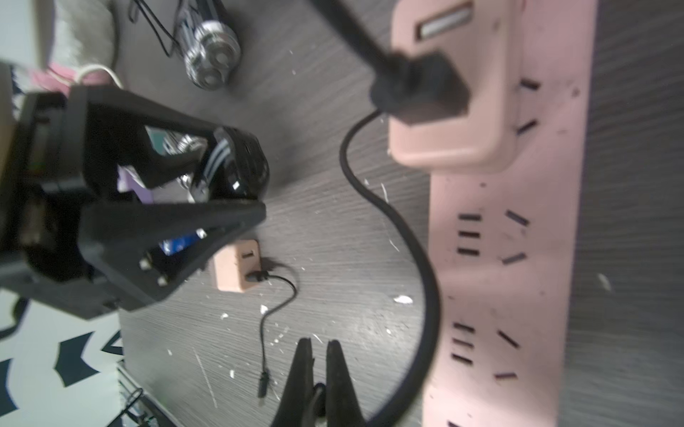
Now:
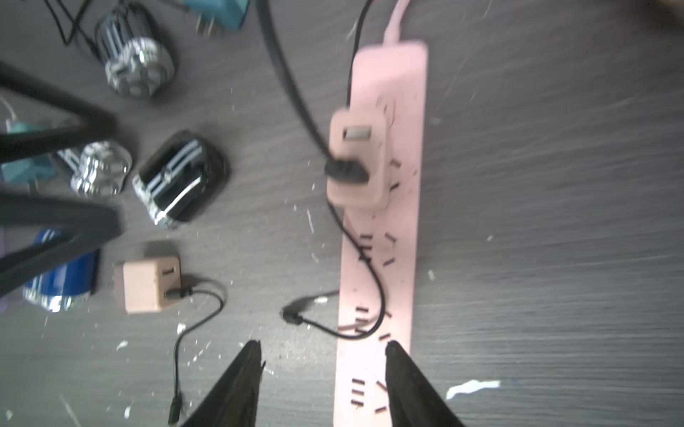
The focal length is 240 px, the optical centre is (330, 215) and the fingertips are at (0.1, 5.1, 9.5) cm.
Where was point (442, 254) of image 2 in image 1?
[635, 245]
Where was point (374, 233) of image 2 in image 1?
[485, 212]
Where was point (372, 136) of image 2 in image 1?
[476, 13]
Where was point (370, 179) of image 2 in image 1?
[473, 102]
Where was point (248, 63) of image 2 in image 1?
[304, 13]
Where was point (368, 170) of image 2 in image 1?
[465, 79]
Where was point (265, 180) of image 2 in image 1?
[331, 151]
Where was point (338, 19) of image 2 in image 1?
out of view
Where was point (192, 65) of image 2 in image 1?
[255, 37]
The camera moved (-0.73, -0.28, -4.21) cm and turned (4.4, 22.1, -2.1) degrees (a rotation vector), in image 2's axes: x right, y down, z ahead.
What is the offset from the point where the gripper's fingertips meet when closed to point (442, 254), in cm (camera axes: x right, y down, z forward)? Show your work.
In image 1: (635, 245)
Lens distortion: small
With the camera's turn undone = (635, 245) rotated by (-4.4, -22.1, 2.1) degrees = (468, 259)
Parallax in x = 468 − 442 = 26 px
Pixels from centre = 468 − 330 = 138 px
Depth = (focal length × move right − pixels from centre × move ahead) / parallax = (240 × (-0.73) − 138 × (-4.21)) / 26 = (-175.2 − (-580.98)) / 26 = 405.78 / 26 = 15.6 cm
Right of the camera ≈ 7.4 cm
Down from the camera ≈ 2.4 cm
Offset = (right, down, depth) − fingertips = (7.4, 2.4, 15.6) − (0.1, 5.1, 9.5) = (7.3, -2.7, 6.1) cm
Between the fingers? no
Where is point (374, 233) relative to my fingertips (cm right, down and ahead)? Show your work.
In image 1: (485, 212)
Lens distortion: small
With the camera's turn undone = (485, 212) rotated by (-4.4, -22.1, 2.1) degrees = (375, 233)
Parallax in x = 375 − 374 = 1 px, too small to triangulate
Estimated depth ≈ 14.7 cm
Right of the camera = (x − centre x) × depth / focal length = (374 − 330) × 14.7 / 240 = 2.7 cm
Down from the camera = (y − centre y) × depth / focal length = (233 − 215) × 14.7 / 240 = 1.1 cm
Offset = (right, down, depth) − fingertips = (2.7, 1.1, 14.7) − (0.1, 5.1, 9.5) = (2.6, -4.0, 5.2) cm
Between the fingers? no
